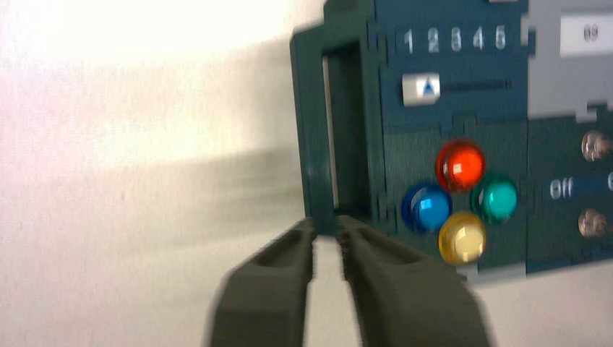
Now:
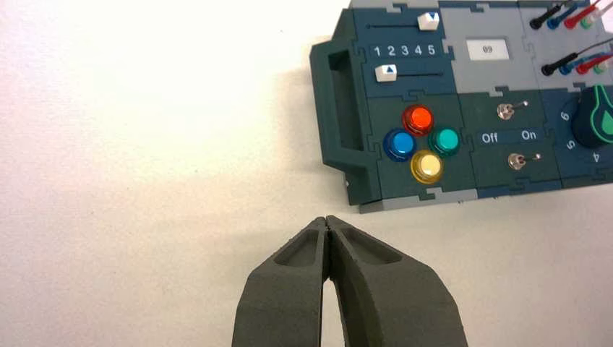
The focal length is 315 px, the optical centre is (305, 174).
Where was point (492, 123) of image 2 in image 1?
[571, 167]
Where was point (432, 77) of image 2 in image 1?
[493, 91]
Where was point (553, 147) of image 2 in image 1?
out of view
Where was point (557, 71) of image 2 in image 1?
out of view
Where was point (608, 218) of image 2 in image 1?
out of view
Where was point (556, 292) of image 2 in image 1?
[578, 333]
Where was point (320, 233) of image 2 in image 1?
on the gripper
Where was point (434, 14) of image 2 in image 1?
out of view
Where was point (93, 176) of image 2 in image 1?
out of view
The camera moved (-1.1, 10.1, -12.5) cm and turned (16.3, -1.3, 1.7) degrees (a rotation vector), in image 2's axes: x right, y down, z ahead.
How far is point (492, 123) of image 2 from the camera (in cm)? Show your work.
In image 1: (571, 167)
Lens distortion: small
With the camera's turn undone = (571, 167) rotated by (-16.3, 1.3, -1.7) degrees = (593, 251)
Disparity in y = 251 - 123 = 128 px
Pixels from centre = 251 - 174 = 77 px
Depth = (focal length × move down - pixels from centre × move ahead) / disparity = (315 × 10.1 - 77 × (-12.5)) / 128 = (3181.5 - (-962.5)) / 128 = 4144 / 128 = 32.4 cm
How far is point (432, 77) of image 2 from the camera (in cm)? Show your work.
In image 1: (493, 91)
Lens distortion: small
With the camera's turn undone = (493, 91) rotated by (-16.3, 1.3, -1.7) degrees = (495, 176)
Disparity in y = 176 - 77 = 99 px
Pixels from centre = 176 - 174 = 2 px
Depth = (focal length × move down - pixels from centre × move ahead) / disparity = (315 × 10.1 - 2 × (-12.5)) / 99 = (3181.5 - (-25)) / 99 = 3206.5 / 99 = 32.4 cm
